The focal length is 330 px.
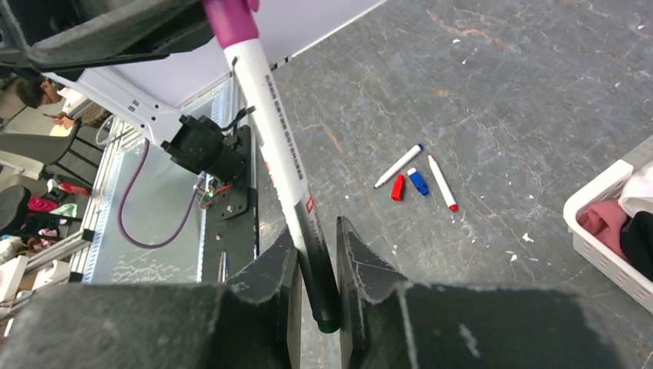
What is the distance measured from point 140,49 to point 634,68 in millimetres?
474

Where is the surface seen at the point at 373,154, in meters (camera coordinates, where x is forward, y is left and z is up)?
(0.487, -0.070, 0.045)

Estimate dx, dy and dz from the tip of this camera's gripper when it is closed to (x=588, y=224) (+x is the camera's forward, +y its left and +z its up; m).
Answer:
(0.109, -0.208, -0.014)

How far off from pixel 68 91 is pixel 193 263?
1106 millimetres

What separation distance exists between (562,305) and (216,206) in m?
0.61

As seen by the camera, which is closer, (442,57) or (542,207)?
(542,207)

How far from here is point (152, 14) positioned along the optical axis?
90 mm

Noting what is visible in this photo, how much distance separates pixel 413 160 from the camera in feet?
1.47

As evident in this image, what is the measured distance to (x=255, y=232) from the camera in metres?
0.54

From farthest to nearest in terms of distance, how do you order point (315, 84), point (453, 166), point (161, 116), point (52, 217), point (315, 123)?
point (52, 217) → point (315, 84) → point (315, 123) → point (161, 116) → point (453, 166)

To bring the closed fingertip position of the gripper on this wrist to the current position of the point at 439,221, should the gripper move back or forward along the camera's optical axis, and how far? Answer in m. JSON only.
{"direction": "forward", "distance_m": 0.245}

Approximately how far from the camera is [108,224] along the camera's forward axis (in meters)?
0.80

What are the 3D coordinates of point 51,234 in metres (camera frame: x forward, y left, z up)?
(2.474, 2.054, -0.370)

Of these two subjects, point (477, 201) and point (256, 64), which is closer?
point (256, 64)

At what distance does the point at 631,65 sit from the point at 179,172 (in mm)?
758

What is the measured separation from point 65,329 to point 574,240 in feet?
1.17

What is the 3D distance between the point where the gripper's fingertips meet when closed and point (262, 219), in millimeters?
410

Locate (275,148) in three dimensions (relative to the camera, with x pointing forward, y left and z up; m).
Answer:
(0.094, 0.014, 0.010)

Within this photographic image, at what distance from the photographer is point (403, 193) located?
434 millimetres

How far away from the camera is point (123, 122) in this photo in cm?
102.6

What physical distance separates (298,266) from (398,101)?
0.45 m

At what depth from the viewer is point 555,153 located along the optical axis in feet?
1.18

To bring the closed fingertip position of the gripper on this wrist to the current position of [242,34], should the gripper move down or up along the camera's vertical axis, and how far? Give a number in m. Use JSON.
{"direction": "up", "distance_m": 0.055}

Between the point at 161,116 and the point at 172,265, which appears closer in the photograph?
the point at 161,116

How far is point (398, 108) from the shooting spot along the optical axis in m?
0.50

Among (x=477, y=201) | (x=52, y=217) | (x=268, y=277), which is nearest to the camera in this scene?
(x=268, y=277)

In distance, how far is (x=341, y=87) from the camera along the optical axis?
22.98 inches
